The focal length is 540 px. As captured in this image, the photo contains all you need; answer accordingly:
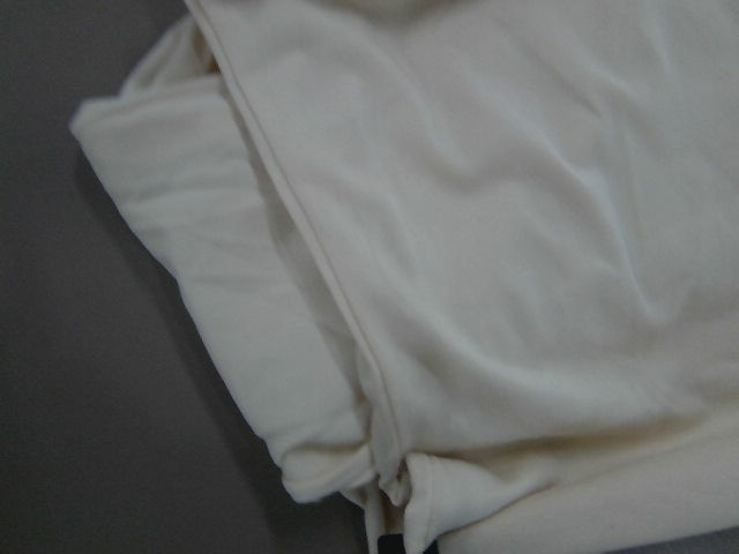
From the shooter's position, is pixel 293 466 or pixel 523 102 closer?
pixel 293 466

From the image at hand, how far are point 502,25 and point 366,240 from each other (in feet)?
0.309

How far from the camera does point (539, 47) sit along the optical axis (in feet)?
0.610

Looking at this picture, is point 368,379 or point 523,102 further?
point 523,102

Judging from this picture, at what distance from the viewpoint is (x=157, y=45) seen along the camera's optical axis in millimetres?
180

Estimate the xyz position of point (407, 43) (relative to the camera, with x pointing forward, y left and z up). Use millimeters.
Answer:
(182, -12, 80)

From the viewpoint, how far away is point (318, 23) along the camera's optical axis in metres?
0.174

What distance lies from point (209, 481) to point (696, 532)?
15.8 centimetres

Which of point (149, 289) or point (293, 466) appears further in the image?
point (149, 289)

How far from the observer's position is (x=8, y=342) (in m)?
0.170

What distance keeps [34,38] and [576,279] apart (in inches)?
7.71

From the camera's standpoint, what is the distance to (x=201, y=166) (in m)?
0.157

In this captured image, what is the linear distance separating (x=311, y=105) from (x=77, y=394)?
0.118 metres

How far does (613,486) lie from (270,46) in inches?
6.95

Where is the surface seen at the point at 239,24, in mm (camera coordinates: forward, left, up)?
(167, 41, 80)

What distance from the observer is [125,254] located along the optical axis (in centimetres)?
17.5

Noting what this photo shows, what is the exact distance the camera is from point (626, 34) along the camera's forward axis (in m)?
0.191

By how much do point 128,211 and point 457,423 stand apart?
0.116 metres

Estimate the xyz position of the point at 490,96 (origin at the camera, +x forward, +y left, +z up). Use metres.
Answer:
(0.181, -0.040, 0.062)

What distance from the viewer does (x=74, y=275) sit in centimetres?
17.3

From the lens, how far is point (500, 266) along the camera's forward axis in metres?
0.170
